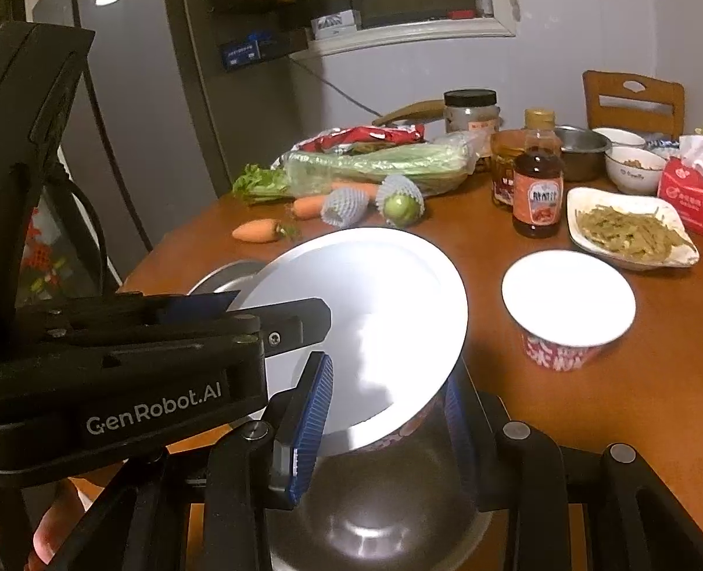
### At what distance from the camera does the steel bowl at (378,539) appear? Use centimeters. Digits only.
18

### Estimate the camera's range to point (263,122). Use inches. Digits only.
47

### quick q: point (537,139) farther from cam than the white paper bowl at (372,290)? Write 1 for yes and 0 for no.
1

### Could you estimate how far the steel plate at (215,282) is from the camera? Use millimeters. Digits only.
362

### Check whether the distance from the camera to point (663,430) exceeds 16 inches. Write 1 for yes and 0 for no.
0

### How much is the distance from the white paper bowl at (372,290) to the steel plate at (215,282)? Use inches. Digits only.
10

